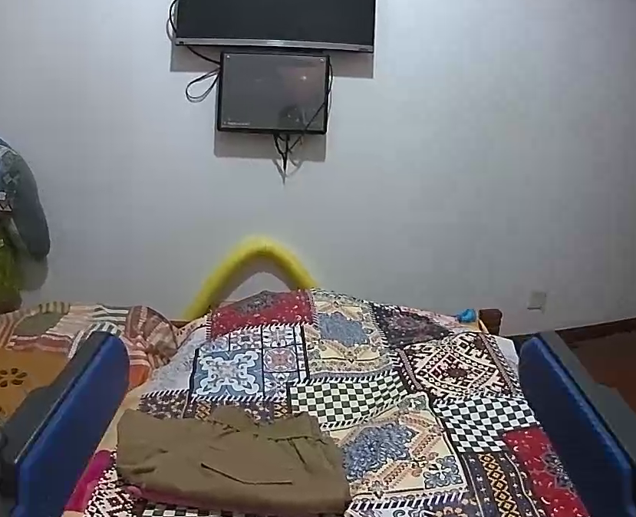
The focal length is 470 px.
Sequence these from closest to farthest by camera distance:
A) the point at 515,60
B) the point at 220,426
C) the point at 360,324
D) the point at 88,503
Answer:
the point at 88,503 → the point at 220,426 → the point at 360,324 → the point at 515,60

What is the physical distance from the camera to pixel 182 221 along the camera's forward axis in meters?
1.772

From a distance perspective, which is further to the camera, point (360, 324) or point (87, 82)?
point (87, 82)

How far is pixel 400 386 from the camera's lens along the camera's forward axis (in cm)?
81.7

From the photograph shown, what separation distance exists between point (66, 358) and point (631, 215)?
2.513 m

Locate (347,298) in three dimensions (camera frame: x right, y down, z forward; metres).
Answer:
(0.075, 0.102, 1.190)

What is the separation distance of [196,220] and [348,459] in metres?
1.319

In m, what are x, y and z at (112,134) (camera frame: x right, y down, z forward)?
(-0.797, -0.461, 1.647)

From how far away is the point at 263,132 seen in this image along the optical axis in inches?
65.67

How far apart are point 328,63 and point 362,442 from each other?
1378 mm

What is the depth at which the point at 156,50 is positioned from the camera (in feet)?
5.219

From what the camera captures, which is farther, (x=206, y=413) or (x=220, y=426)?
(x=206, y=413)

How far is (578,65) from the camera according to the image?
1.819 metres

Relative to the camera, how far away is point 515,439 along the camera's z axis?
0.644 metres

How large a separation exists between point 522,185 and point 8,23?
2.343 m

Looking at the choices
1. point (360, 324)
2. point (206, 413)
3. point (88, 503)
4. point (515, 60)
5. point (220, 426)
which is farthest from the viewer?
point (515, 60)

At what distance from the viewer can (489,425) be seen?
0.683 m

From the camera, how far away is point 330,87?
5.611 ft

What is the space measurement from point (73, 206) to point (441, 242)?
1.525m

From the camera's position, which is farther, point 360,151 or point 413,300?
point 413,300

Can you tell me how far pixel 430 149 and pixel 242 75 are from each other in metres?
0.797

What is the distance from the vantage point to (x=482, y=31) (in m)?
1.724

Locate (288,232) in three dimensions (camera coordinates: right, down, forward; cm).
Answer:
(-11.4, -10.3, 184.2)
